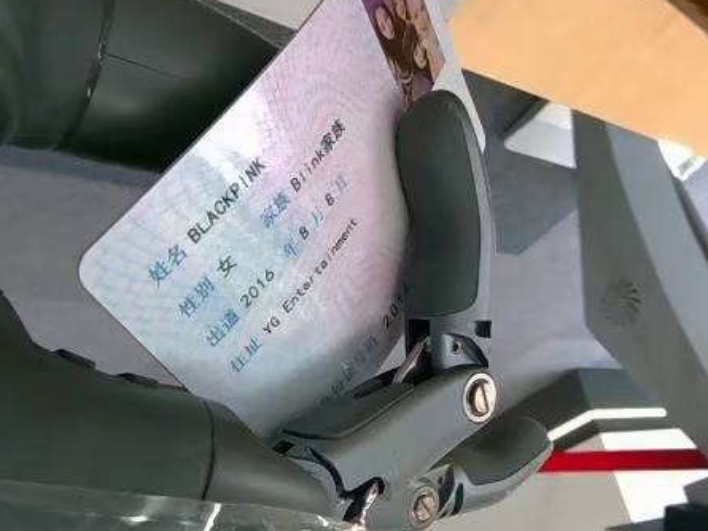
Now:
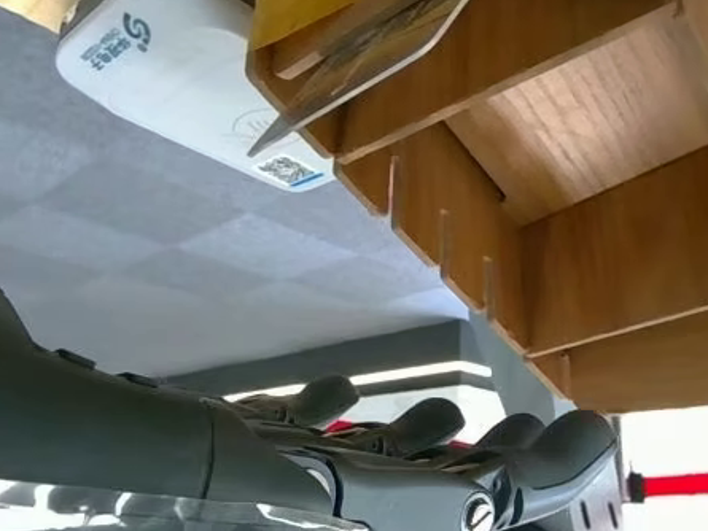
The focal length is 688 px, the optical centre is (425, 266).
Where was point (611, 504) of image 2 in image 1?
out of view
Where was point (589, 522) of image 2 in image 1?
out of view
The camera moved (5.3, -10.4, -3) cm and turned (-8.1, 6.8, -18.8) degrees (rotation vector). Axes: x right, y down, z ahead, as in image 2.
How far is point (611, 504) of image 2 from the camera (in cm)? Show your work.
In image 1: out of view, so can't triangulate
Depth by eye ≈ 130.9 cm
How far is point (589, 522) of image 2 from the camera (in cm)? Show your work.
In image 1: out of view, so can't triangulate
Depth by eye ≈ 122.6 cm
